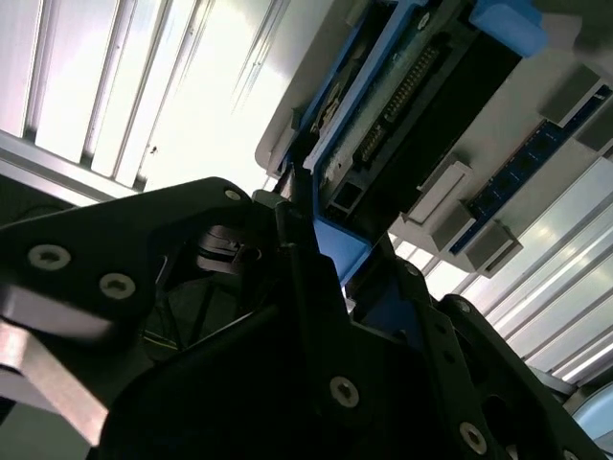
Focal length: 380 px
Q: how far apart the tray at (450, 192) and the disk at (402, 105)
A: The tray at (450, 192) and the disk at (402, 105) are 18.3 cm apart.
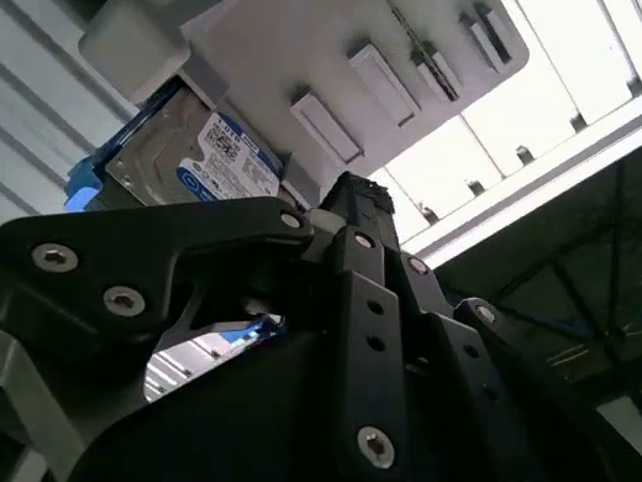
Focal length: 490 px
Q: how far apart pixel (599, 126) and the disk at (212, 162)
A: Pixel (599, 126) and the disk at (212, 162) are 25.9 cm apart.
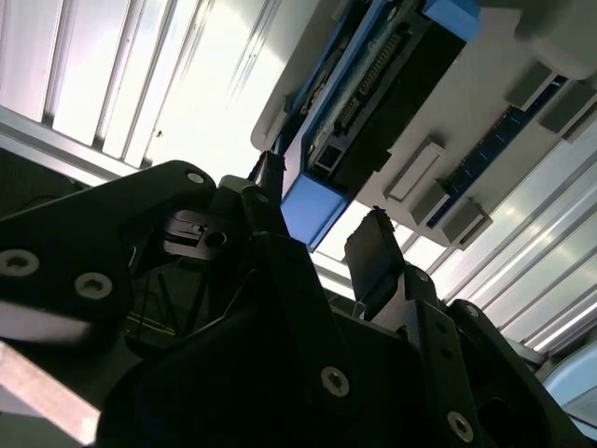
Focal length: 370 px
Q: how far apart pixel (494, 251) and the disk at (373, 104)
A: Pixel (494, 251) and the disk at (373, 104) are 28.5 cm apart.
